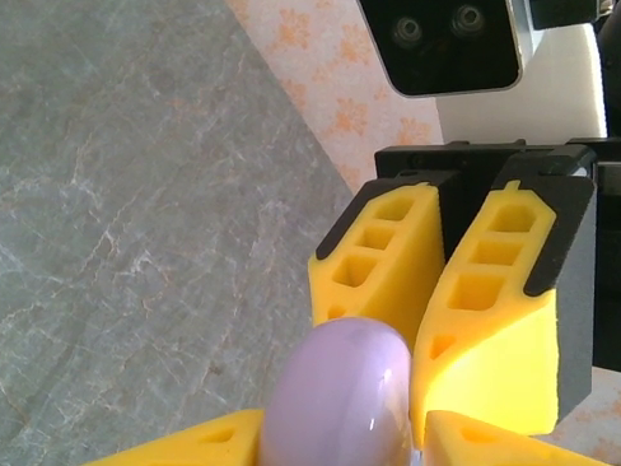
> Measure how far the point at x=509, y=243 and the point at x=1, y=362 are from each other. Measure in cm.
It comes to 29.0 cm.
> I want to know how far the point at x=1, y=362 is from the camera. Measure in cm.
Close to 28.8 cm.
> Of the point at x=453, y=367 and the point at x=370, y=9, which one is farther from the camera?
The point at x=370, y=9 is more distant.
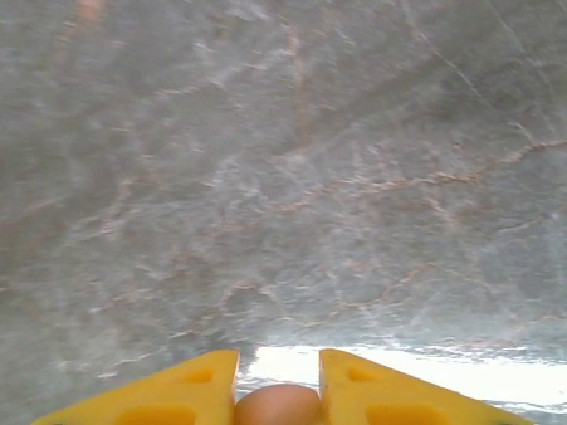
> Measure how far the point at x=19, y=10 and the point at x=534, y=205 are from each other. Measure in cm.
It comes to 20.8 cm.
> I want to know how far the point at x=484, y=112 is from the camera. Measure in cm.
Close to 14.2 cm.
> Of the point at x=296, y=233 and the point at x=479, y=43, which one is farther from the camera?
The point at x=296, y=233 is more distant.
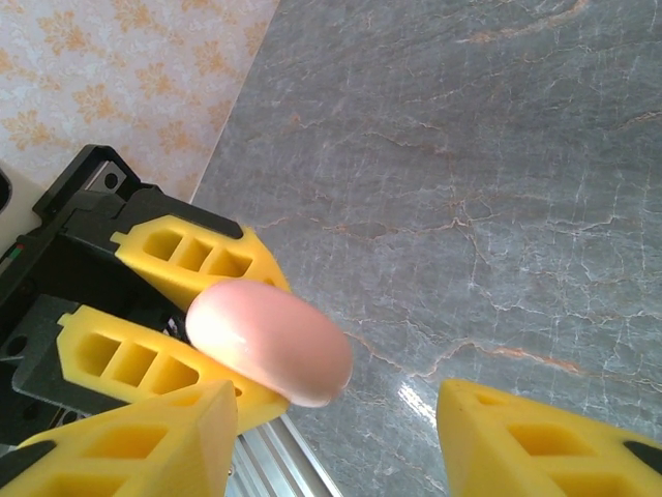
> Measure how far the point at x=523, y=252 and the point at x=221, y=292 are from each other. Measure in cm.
It comes to 23.8 cm.
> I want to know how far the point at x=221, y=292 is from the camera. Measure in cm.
Close to 10.8 cm.
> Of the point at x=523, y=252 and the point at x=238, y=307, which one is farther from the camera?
The point at x=523, y=252 is more distant.
